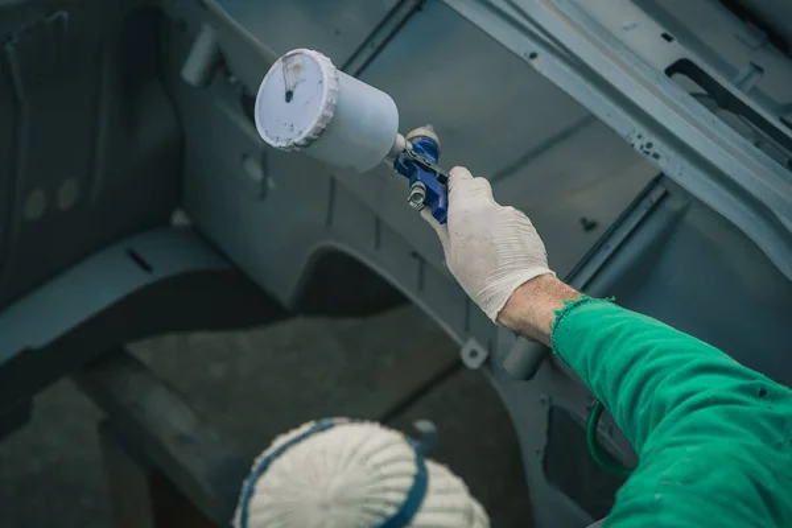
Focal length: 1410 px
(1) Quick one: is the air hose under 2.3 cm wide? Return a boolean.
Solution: True
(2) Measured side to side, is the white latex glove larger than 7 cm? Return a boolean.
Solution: True
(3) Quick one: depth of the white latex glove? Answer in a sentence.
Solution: As far as I can tell, the white latex glove is 128 cm from the camera.
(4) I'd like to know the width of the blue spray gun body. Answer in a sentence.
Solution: A grasp on the blue spray gun body requires a jaw opening of about 4 cm.
